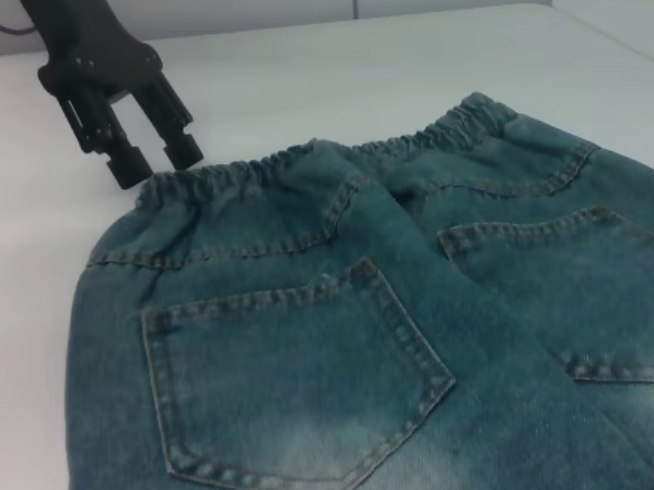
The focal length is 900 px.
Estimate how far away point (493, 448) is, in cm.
33.6
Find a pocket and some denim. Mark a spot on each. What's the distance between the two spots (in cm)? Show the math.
Pocket: pixel (287, 390), depth ≈ 37.8 cm
Denim: pixel (472, 326), depth ≈ 39.4 cm
Offset across the image ≈ 8.2 cm
Depth offset = 39.4 - 37.8 = 1.6 cm
Straight-line distance = sqrt(offset across the image^2 + depth offset^2) = sqrt(8.2^2 + 1.6^2) = 8.4 cm
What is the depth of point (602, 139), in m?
0.602
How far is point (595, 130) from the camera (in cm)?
61.5
